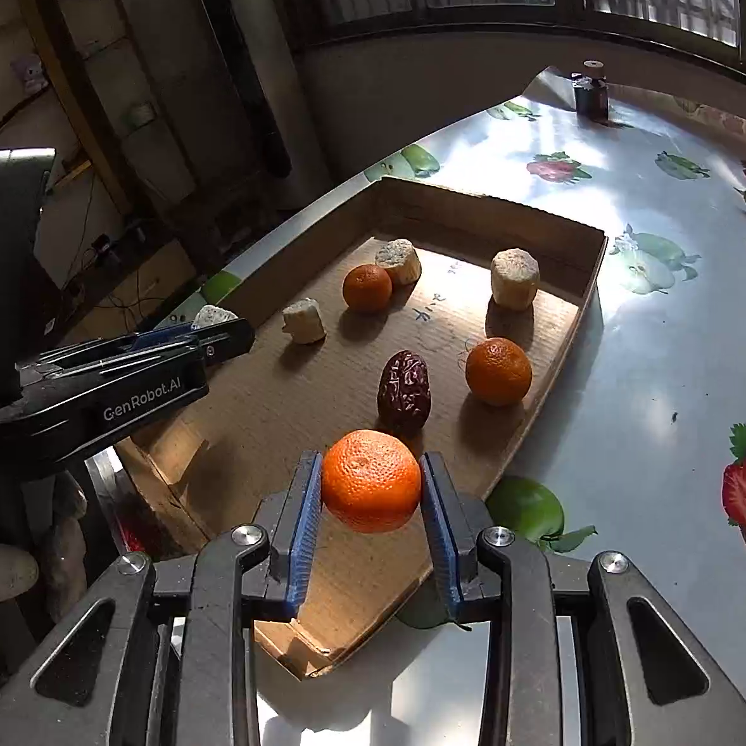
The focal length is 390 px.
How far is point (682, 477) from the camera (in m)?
0.147
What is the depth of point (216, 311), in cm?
20.5
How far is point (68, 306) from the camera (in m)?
1.357
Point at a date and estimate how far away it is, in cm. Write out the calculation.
Position in the image: (403, 396)
Endpoints: (404, 350), (404, 434)
Apparent size = 434 - 350 = 84 px
Physical size ~ 4.4 cm
Depth = focal length * physical size / apparent size = 390 * 4.4 / 84 = 20.4 cm
